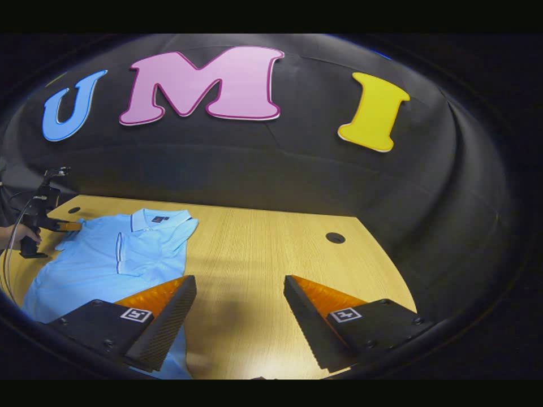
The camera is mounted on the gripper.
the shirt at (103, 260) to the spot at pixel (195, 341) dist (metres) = 0.29
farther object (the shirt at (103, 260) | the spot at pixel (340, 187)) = spot at pixel (340, 187)
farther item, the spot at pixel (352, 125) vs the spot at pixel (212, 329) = spot at pixel (352, 125)
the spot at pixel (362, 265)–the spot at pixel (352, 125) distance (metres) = 0.40
